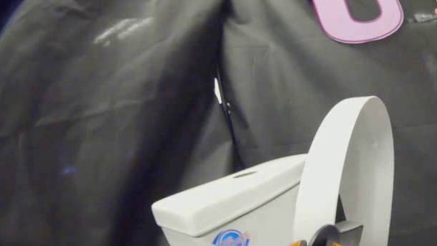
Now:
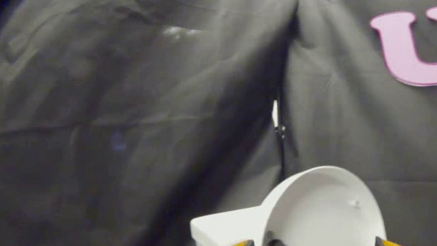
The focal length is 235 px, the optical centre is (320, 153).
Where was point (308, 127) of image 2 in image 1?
[252, 96]
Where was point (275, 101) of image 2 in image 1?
[215, 79]
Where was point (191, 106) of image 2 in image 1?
[134, 91]
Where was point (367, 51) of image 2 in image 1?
[302, 18]
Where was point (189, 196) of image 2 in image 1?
[147, 187]
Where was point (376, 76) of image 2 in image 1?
[313, 39]
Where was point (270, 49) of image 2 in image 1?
[204, 28]
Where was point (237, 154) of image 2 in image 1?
[185, 134]
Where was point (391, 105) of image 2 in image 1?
[330, 65]
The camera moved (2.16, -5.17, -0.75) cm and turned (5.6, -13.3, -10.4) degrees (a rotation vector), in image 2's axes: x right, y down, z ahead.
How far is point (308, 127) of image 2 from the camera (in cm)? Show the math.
Same point in image 1: (252, 96)
Lens distortion: too large to triangulate
Estimated depth ≈ 72.9 cm
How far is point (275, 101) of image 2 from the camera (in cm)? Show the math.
Same point in image 1: (215, 79)
Lens distortion: too large to triangulate
Estimated depth ≈ 74.2 cm
